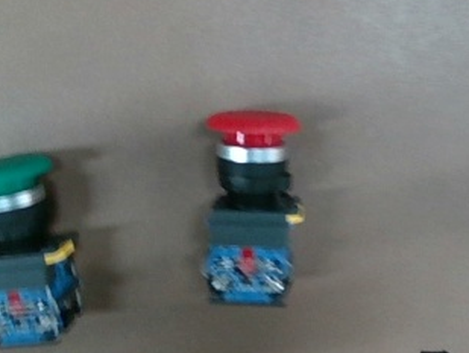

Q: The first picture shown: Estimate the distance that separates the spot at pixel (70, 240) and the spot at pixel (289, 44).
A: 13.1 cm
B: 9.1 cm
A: A: 13.1 cm
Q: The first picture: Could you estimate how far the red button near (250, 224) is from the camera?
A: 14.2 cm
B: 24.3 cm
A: B: 24.3 cm
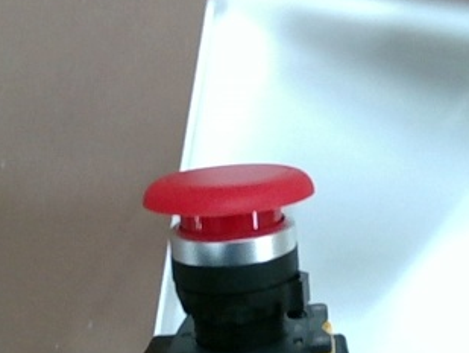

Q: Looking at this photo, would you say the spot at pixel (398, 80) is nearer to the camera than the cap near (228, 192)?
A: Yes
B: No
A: B: No
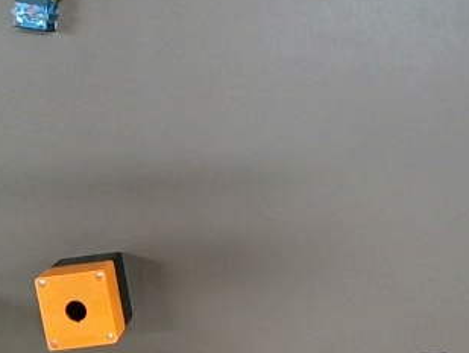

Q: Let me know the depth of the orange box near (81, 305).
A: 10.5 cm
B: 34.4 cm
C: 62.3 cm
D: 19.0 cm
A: C: 62.3 cm
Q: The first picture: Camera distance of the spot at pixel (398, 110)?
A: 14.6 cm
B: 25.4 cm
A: B: 25.4 cm
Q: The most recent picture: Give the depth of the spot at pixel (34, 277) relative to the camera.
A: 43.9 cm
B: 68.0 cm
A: B: 68.0 cm
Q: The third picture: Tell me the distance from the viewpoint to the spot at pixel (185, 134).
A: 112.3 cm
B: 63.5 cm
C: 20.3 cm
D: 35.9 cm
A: B: 63.5 cm
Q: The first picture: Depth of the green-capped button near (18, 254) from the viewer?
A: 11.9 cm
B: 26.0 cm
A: B: 26.0 cm
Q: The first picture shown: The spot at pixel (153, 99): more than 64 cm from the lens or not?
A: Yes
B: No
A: B: No
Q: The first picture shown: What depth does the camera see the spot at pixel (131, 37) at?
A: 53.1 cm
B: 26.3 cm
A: B: 26.3 cm
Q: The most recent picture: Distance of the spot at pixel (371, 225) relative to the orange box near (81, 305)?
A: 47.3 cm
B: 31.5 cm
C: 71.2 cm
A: B: 31.5 cm
